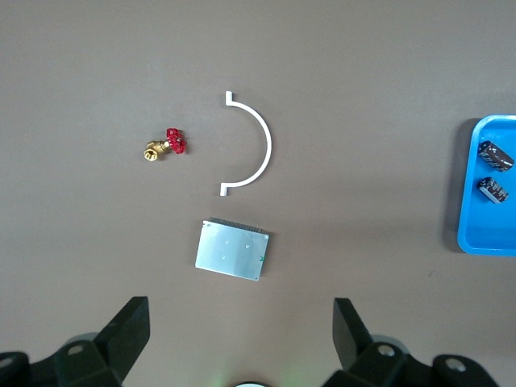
Q: Give me the width of the grey box at [231, 247], please. Give it in centimetres.
A: 13.1 centimetres, roughly.
Q: Report the depth value at the red valve at [174, 136]. Give it in centimetres.
A: Maybe 58.2 centimetres.
Q: Judging from the image, how far is the grey box at [231, 247] from the red valve at [174, 136] in centimetres?
A: It comes to 23.8 centimetres.
Q: How far away does the white curved bracket at [224, 185] sit from the point where this was shot in centimetres?
A: Approximately 60.7 centimetres.
